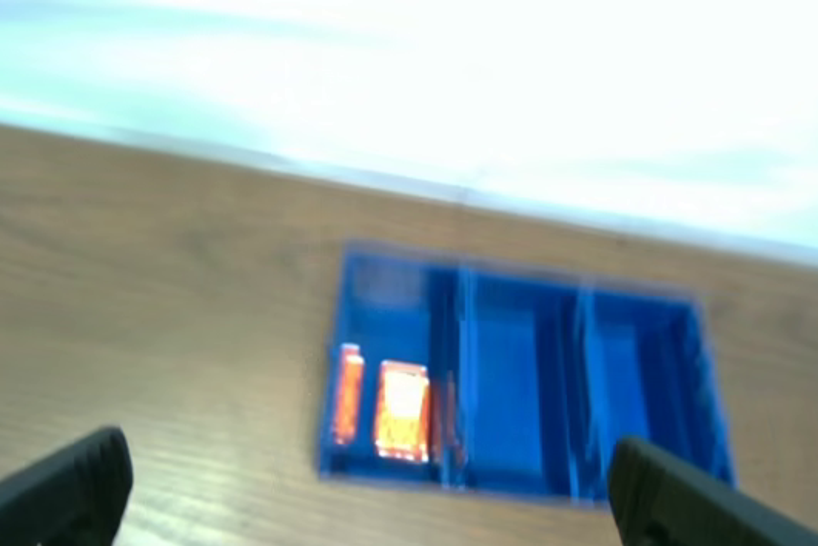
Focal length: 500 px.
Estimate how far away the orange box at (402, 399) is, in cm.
39.5
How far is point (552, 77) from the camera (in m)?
0.362
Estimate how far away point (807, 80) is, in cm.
34.2
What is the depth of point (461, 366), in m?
0.365
